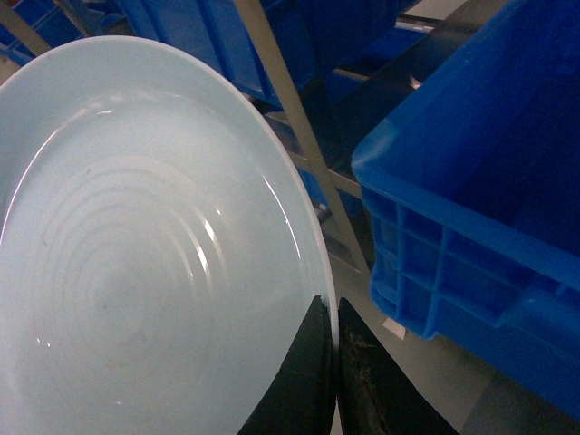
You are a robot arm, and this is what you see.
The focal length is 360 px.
<question>Pixel x=530, y=332 vs pixel x=260, y=364: is the first one nearer the camera? True or false?</question>
<answer>false</answer>
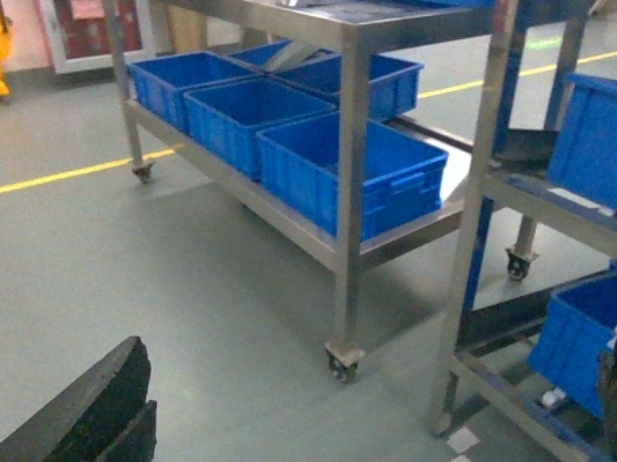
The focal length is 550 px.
<question>Pixel x=464, y=358 vs pixel x=613, y=161: is the first one nearer the camera? True or false?</question>
<answer>false</answer>
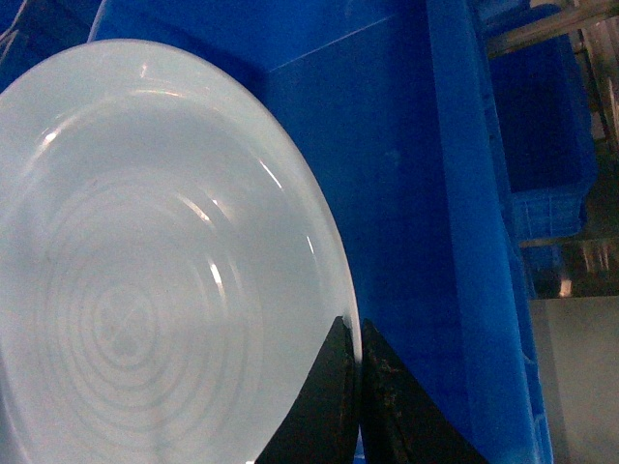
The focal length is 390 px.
<question>Pixel x=342, y=196 vs pixel x=191, y=150: is the first one nearer the camera? True or false?</question>
<answer>false</answer>
